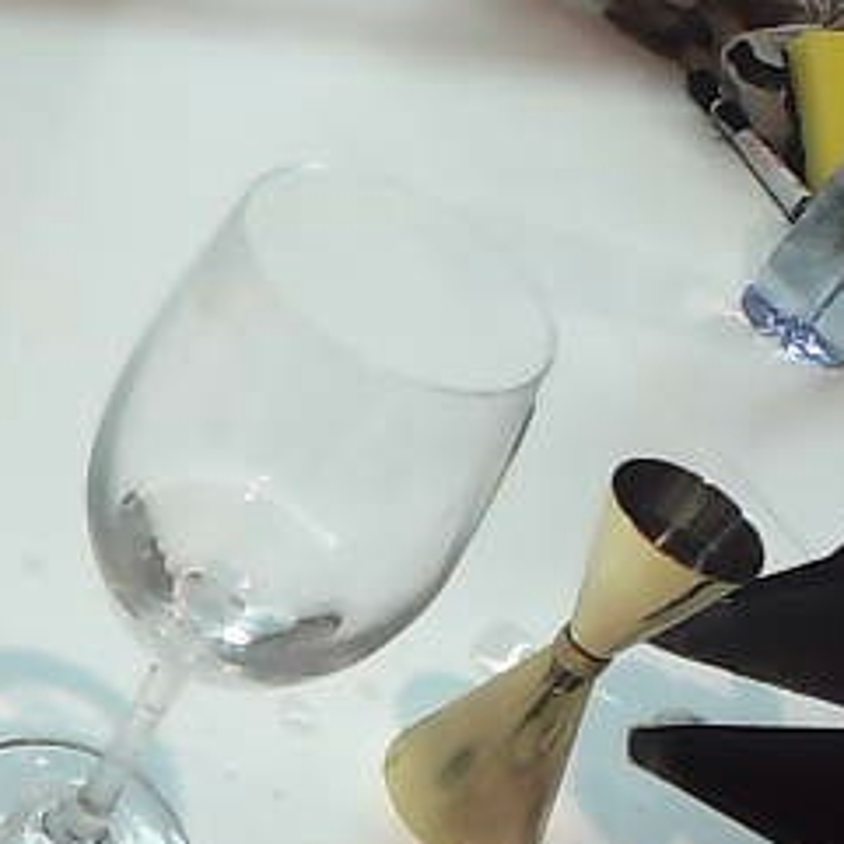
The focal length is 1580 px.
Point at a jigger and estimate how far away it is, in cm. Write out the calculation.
Pixel: (474, 775)
Edge pixels: (428, 843), (710, 486)
Size in the image = √((710 - 428)² + (843 - 486)²) = 455 px
Actual size ≈ 13.2 cm
Depth = focal length × actual size / size in the image = 1580 × 13.2 / 455 = 45.8 cm
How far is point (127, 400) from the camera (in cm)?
30.7
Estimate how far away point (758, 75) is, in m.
0.946
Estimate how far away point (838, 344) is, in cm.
77.6
